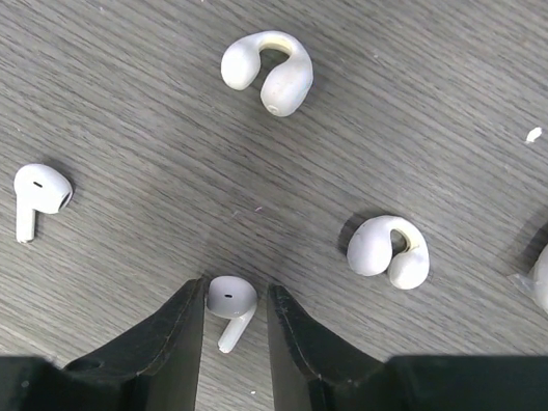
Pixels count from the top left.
Tell me the distance from the camera to the white stemmed earbud at pixel (x=230, y=299).
(A) 0.05 meters
(B) 0.26 meters
(C) 0.15 meters
(D) 0.08 meters
Answer: C
